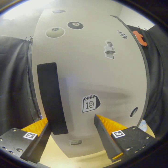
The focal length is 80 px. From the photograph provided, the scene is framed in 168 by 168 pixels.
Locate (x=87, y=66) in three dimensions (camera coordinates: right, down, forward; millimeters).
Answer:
(8, -38, 141)

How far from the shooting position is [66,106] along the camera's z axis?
0.131 m

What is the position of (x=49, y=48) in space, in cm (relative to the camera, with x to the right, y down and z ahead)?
(-6.2, -7.9, 12.0)

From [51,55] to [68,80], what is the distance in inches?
2.51

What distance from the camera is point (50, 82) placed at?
10.2 centimetres

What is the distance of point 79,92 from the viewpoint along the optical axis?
13.8 centimetres

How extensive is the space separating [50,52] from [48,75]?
59 millimetres

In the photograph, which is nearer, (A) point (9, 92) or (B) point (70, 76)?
(B) point (70, 76)

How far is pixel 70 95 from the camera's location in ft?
0.437

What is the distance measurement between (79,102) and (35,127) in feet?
0.303

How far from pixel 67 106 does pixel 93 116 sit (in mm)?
63

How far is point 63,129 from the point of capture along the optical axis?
0.359 ft

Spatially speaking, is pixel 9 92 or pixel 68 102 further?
pixel 9 92

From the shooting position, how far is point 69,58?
13.1cm

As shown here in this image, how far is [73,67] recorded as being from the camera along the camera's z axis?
0.439 feet

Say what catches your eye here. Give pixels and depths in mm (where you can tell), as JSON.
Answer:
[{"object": "pale tabletop", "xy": [54, 156]}, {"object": "calendar sticker", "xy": [90, 103]}, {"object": "cloth", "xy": [166, 81]}, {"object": "white cabinet door", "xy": [91, 70]}, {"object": "tall black handle", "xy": [50, 98], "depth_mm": 102}]

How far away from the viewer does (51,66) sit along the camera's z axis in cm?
10.2
